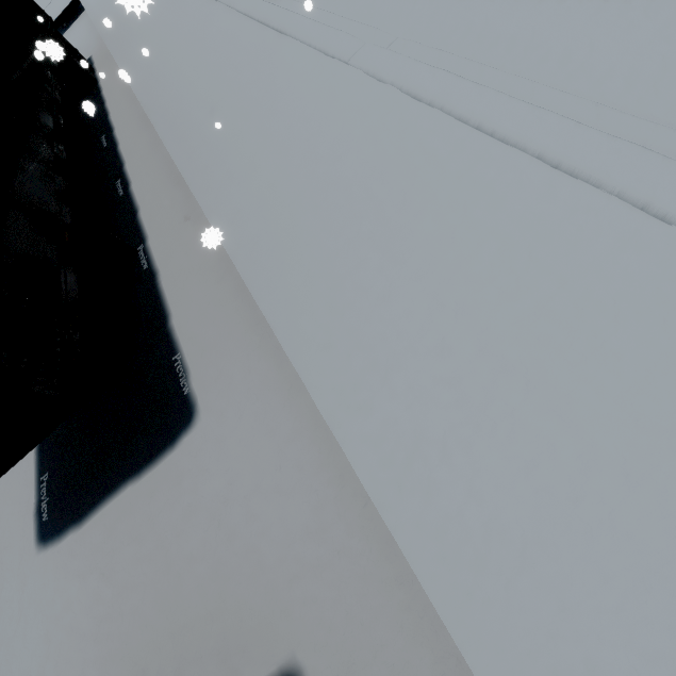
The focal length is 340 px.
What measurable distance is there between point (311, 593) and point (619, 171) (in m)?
3.71

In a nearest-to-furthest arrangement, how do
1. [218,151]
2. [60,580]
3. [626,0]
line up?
[626,0] < [60,580] < [218,151]

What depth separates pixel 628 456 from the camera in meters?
1.77

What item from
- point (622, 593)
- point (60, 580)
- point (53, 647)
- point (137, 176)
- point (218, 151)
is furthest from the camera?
point (137, 176)

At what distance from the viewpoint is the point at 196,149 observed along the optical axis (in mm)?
5019

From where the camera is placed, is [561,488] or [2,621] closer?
[561,488]

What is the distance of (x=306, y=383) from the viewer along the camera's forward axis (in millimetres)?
2760

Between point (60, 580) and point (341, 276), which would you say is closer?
point (341, 276)

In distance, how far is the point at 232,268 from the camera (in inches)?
174

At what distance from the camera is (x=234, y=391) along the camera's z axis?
3672 millimetres

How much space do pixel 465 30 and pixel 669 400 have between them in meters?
4.31

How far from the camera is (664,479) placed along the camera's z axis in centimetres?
168

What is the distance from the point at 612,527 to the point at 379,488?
1.22 metres

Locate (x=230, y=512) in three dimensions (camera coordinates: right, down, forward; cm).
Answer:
(-101, 163, 318)

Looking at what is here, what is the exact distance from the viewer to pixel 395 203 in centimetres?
302

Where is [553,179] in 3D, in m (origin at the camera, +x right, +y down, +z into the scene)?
(1.56, -1.15, 2.48)

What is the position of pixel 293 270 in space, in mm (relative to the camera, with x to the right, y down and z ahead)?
(-433, -643, 3274)

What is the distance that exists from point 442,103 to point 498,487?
3.26 metres

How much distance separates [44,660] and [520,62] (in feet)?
25.3

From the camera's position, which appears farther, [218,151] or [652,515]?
[218,151]

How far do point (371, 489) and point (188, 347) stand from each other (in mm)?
3015

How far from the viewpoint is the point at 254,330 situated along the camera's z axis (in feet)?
12.7

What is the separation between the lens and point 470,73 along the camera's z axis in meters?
3.46
